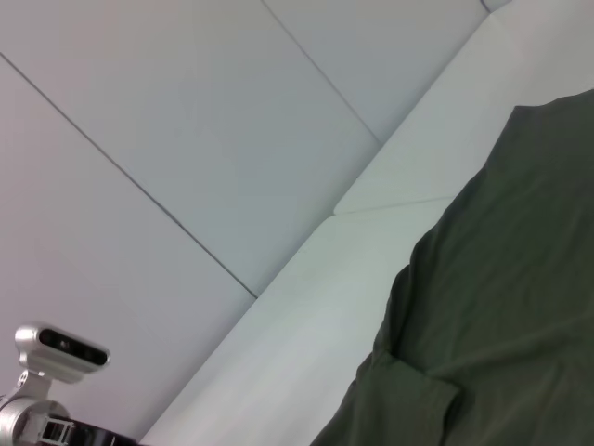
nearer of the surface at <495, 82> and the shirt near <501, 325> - The shirt near <501, 325>.
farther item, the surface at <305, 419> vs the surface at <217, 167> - The surface at <217, 167>.
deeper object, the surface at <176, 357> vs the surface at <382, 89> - The surface at <382, 89>.
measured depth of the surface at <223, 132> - 987 millimetres.
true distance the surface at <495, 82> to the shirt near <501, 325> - 567 millimetres.
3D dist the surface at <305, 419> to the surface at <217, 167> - 515 millimetres.
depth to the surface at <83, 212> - 885 millimetres.
